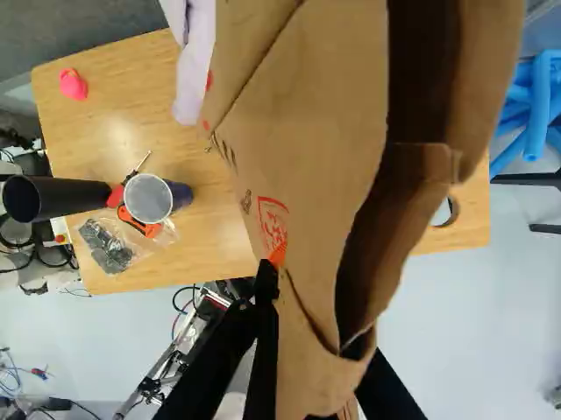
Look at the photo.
The z-distance from the camera to the surface at (51, 185) is 39.0 centimeters.
Of the surface at (102, 13) and the surface at (434, 289), the more remote from the camera is the surface at (434, 289).
The distance from the camera to the surface at (194, 136) is 49.5 centimeters.
From the viewpoint of this photo, the surface at (160, 60) is 47.6 centimeters away.
The surface at (131, 307) and the surface at (194, 136) sit about 143.7 centimeters from each other.
In this photo, of the surface at (131, 307) and the surface at (497, 273), the one closer to the camera is the surface at (497, 273).
